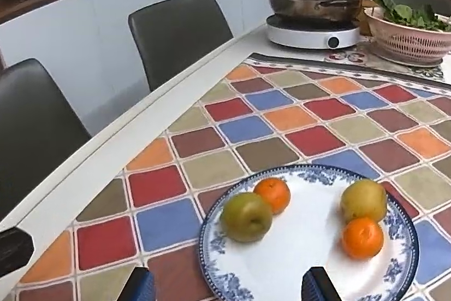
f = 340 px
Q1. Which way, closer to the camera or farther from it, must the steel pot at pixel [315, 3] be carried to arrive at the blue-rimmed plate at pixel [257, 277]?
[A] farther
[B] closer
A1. B

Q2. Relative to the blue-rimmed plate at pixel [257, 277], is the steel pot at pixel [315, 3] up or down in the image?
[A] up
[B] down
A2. A

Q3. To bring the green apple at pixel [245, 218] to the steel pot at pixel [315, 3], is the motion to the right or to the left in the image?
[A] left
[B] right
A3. B

